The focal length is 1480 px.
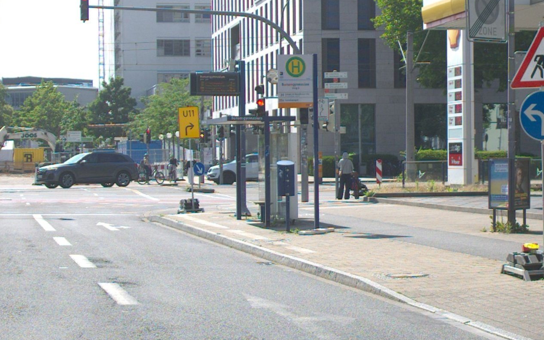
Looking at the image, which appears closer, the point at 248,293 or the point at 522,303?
the point at 522,303

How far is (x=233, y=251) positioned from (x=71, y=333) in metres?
13.0

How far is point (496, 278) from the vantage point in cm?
1804

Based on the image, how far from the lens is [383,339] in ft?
43.1

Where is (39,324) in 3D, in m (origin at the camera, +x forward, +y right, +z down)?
(13.99, -2.19, 1.45)

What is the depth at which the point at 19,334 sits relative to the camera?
13.0 m

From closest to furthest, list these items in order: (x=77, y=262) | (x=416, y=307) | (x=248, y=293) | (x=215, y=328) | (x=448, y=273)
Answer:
(x=215, y=328)
(x=416, y=307)
(x=248, y=293)
(x=448, y=273)
(x=77, y=262)

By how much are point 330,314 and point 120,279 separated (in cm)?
496

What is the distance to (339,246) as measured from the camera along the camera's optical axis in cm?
2500

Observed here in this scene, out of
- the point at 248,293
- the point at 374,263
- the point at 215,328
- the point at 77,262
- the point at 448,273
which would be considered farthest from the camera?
the point at 77,262

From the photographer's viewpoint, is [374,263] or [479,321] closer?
[479,321]

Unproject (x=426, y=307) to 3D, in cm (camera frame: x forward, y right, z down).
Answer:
(1598, 168, 148)

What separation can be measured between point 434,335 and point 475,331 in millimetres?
569

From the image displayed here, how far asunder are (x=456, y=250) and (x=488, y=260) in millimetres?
2027

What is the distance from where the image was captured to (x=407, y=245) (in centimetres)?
2447

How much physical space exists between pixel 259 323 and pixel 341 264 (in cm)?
680

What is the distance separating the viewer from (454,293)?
55.8 feet

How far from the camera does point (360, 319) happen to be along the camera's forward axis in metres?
14.7

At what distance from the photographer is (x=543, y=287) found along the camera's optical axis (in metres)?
16.9

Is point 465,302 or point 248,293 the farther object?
point 248,293

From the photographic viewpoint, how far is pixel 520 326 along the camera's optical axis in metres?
13.9

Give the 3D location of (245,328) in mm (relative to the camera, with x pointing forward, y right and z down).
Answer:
(13755, -250, 1466)

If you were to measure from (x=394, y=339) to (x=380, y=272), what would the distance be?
6.48 meters
